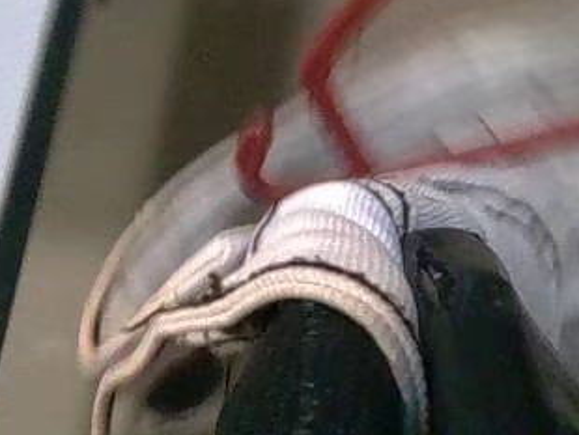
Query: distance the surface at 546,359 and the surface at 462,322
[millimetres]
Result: About 8 mm.
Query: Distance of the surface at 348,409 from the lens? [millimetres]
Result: That's 60 mm.
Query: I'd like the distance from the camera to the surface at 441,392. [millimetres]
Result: It's about 63 mm away.
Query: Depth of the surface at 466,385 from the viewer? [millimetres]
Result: It's roughly 62 mm from the lens.
